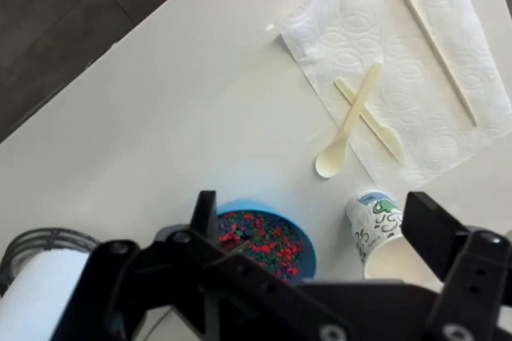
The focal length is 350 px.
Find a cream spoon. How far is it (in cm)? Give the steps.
Position in the image: (349, 124)
Opposite edges: (320, 176), (378, 80)
Size in the image = √((378 - 320)² + (176 - 80)²) = 112 px
Real size ≈ 13.1 cm
Depth = focal length × real size / size in the image = 350 × 13.1 / 112 = 40.9 cm
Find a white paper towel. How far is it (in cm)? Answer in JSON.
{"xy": [406, 102], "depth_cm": 40.0}
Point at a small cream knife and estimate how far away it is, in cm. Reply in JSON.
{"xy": [379, 127], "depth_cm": 41.3}
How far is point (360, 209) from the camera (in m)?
0.418
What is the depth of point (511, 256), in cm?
10.9
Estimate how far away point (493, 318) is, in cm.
7.3
